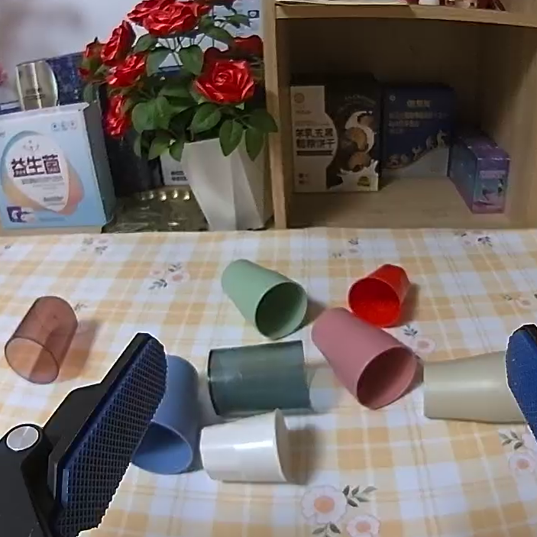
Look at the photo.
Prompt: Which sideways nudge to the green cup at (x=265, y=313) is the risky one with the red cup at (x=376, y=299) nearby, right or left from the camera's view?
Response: right

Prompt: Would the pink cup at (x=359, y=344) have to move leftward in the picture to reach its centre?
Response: yes

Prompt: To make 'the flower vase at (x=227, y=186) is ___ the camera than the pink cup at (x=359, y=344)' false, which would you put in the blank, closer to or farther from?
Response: closer to

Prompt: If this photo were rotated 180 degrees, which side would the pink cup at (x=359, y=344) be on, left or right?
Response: left

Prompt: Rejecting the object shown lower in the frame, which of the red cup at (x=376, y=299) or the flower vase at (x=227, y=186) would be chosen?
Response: the flower vase

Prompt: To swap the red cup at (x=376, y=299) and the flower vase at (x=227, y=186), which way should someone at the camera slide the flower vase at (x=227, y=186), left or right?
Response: right

